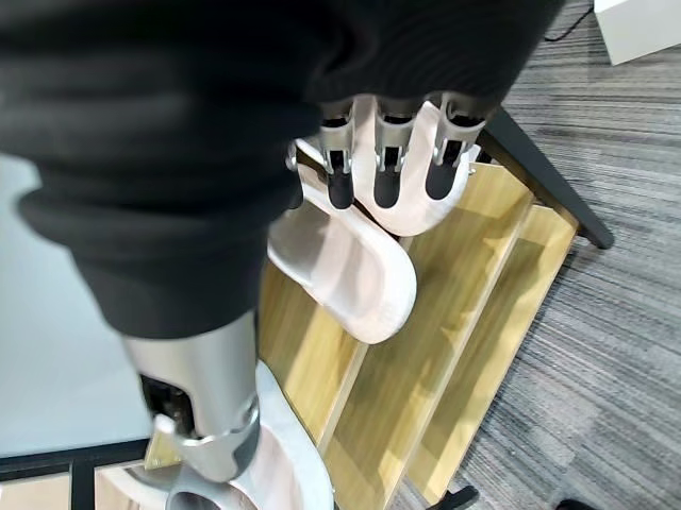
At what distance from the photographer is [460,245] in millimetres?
434

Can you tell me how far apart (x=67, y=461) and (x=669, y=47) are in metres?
1.045

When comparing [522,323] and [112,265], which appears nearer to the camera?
[112,265]

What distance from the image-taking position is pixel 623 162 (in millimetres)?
526

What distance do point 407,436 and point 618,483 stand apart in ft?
1.095

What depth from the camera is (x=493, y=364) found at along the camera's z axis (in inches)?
22.01

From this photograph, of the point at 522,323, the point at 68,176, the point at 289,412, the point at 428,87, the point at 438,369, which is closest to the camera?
the point at 68,176

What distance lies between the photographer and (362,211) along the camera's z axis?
292 millimetres

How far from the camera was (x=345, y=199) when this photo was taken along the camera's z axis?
0.176 m

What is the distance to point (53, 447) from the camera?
43.8 centimetres

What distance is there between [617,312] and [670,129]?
0.282 metres

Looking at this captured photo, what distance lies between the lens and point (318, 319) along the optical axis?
360 mm

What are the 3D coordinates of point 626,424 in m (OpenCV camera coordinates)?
(0.437, 0.224, 0.480)

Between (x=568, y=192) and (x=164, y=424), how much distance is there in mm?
472

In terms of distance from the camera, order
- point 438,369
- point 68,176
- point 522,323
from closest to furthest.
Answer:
1. point 68,176
2. point 438,369
3. point 522,323

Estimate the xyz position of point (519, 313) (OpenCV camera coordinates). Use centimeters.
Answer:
(31.8, 7.2, 54.7)

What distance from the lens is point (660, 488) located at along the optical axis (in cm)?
44.2

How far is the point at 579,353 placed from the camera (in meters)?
0.535

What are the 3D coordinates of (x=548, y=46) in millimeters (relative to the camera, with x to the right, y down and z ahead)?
(422, -422, 629)

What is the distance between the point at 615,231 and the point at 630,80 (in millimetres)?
246

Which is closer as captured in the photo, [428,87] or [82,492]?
[428,87]

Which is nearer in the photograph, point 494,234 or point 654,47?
point 494,234

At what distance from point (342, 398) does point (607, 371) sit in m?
0.452
